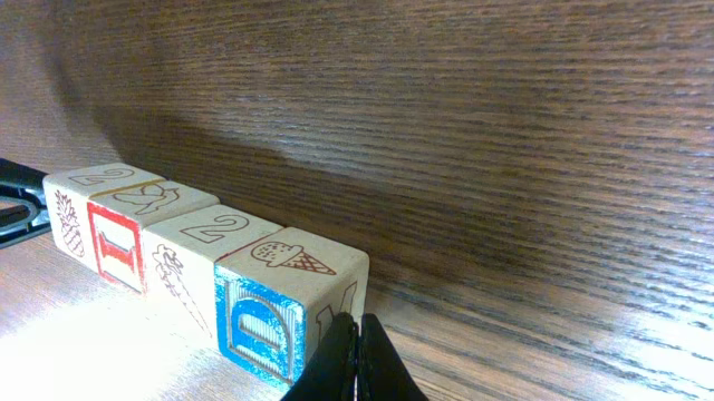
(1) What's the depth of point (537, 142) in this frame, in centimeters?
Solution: 7.6 cm
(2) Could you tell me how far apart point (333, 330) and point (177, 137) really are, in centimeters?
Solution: 9.6 cm
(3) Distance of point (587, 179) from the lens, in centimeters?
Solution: 7.3 cm
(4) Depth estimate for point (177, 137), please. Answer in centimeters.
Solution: 13.4 cm
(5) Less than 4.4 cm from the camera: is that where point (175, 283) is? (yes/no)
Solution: no
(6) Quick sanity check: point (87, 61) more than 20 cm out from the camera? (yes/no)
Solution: no
